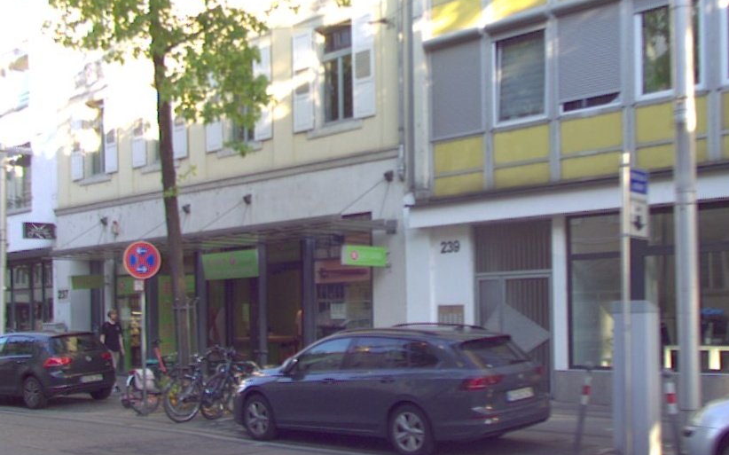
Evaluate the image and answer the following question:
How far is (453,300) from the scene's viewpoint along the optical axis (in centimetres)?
1607

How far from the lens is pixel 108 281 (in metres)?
23.4

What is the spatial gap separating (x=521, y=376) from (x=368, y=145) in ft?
28.4

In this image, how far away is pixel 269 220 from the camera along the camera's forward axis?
1931 centimetres

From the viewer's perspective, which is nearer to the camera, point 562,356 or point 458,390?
point 458,390

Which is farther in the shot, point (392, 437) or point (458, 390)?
point (392, 437)

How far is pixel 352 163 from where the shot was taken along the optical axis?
699 inches

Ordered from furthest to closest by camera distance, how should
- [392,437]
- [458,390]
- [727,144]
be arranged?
1. [727,144]
2. [392,437]
3. [458,390]

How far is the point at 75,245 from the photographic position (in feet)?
80.4

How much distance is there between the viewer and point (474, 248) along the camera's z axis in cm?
1600

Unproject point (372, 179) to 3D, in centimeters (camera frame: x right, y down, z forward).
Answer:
(17, -90, 1742)

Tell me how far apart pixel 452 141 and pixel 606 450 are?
7.51m

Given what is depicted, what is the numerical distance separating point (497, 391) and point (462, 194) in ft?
22.4

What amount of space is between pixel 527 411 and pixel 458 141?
7.38 meters

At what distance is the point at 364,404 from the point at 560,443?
7.98ft

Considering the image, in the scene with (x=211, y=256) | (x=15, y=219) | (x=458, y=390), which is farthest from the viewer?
(x=15, y=219)

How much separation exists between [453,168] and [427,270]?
1.88 m

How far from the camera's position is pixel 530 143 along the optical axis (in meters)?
15.2

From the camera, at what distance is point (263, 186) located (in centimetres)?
1950

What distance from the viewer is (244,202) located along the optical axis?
64.8 ft

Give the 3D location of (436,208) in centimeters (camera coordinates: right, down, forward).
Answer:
(130, -31, 1602)

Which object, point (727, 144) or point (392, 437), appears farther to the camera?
point (727, 144)

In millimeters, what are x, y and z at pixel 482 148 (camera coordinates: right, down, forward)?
(2083, -1334, 15808)
